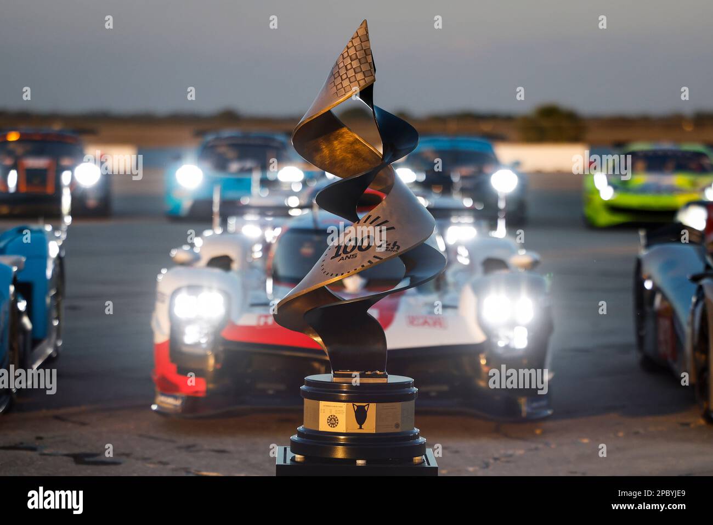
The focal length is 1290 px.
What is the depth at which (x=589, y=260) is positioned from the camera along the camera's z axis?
15.2 metres

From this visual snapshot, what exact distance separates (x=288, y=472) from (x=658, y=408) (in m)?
3.63

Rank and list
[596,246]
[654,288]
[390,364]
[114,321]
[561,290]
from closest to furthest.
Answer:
[390,364]
[654,288]
[114,321]
[561,290]
[596,246]

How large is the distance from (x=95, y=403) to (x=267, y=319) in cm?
124

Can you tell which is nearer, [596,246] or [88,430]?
[88,430]

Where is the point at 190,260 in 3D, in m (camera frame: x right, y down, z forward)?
(-0.93, -0.01, 7.20)

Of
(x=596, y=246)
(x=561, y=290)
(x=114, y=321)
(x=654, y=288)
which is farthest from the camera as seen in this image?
(x=596, y=246)

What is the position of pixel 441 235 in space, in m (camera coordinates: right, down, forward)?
(0.54, -0.17, 8.15)

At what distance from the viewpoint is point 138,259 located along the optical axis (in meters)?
14.7

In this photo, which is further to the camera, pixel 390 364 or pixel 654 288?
pixel 654 288

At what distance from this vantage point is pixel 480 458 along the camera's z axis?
5.99 m

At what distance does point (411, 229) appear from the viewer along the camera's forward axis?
416 cm

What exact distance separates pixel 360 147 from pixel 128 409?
3.24m

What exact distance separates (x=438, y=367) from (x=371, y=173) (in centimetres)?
239

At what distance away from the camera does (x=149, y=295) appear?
38.2 feet

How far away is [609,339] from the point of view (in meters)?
9.59

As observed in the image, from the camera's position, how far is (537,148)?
42.7 metres

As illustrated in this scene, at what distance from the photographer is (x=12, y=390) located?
6773 mm

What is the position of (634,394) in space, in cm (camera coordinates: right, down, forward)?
(164, 77, 758)

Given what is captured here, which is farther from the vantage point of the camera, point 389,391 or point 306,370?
point 306,370

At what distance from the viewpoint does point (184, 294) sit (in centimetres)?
673

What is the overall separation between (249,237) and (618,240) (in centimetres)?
1079

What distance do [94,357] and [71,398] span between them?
1354mm
